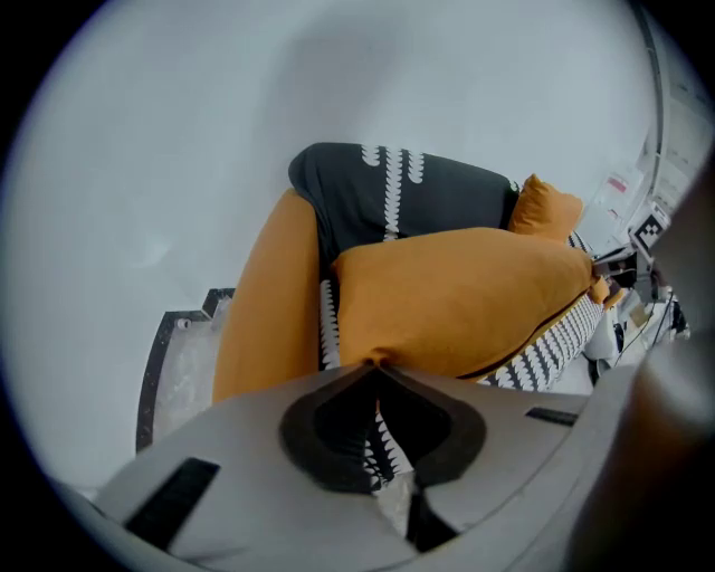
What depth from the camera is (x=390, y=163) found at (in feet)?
1.25

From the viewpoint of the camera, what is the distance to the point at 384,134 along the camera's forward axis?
14.34 inches

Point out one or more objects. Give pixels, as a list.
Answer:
- orange cushion (458, 296)

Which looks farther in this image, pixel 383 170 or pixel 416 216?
pixel 416 216

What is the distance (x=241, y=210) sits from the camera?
16.52 inches

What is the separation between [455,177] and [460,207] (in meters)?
0.10

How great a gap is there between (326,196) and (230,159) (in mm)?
285

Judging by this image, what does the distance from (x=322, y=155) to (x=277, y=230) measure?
23.4 cm

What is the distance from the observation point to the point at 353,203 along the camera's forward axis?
0.41 m

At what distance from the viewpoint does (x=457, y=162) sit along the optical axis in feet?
1.41

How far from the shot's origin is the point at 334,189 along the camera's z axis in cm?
38.2

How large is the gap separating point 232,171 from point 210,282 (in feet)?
1.54

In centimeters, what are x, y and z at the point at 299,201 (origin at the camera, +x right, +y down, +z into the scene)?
(-14.3, -18.6, 35.1)

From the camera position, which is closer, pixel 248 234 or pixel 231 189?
pixel 231 189

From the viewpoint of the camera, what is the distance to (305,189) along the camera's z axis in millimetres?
361

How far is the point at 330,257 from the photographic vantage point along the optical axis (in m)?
0.47

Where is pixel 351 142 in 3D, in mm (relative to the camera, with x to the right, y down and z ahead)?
(-29, -372, 369)

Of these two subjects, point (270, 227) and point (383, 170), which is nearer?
point (270, 227)
